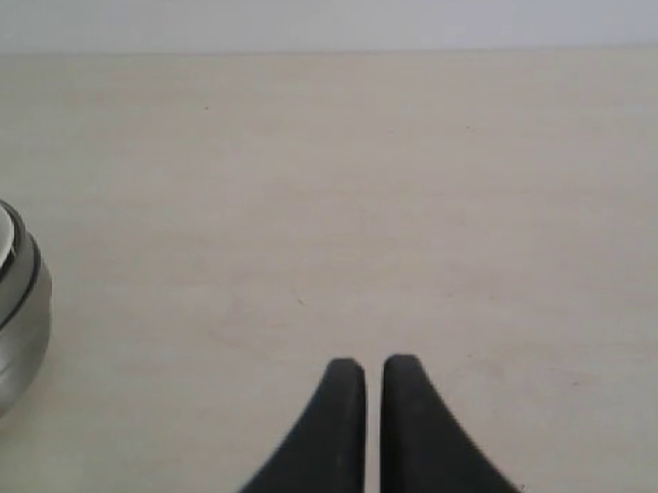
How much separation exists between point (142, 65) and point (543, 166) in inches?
16.60

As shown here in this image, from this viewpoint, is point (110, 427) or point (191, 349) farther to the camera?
point (191, 349)

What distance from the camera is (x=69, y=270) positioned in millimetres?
448

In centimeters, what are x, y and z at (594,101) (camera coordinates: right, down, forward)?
(21.4, -11.7, 54.5)

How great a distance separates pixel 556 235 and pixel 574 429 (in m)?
0.143

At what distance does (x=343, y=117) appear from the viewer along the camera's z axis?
0.571 metres

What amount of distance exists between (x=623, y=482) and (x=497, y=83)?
1.273ft

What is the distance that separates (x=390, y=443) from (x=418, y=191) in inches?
15.24

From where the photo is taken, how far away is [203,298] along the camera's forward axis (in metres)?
0.411

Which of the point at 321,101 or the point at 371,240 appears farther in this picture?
the point at 321,101

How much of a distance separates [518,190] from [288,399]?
21.9 centimetres

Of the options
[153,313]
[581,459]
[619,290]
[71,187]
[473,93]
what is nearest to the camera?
[581,459]

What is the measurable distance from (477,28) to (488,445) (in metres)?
0.446

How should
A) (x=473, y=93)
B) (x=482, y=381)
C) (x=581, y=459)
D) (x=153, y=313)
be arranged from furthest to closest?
1. (x=473, y=93)
2. (x=153, y=313)
3. (x=482, y=381)
4. (x=581, y=459)

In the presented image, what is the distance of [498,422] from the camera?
31.8cm

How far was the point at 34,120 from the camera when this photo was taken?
0.626 m

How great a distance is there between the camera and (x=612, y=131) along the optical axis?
50.7cm

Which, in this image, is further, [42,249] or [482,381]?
[42,249]

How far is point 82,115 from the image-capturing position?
24.47 inches

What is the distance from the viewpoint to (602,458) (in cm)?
29.7

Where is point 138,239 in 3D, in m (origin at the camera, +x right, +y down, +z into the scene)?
(-0.124, -0.005, 0.465)

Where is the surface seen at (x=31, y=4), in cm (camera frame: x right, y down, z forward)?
(-29.5, -24.1, 70.9)

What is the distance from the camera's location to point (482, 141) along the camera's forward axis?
1.693ft
